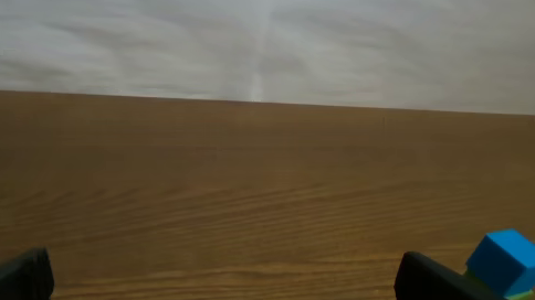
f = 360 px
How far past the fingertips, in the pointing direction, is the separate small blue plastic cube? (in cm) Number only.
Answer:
12.4
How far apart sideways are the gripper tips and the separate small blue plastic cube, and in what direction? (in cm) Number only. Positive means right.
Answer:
19.3
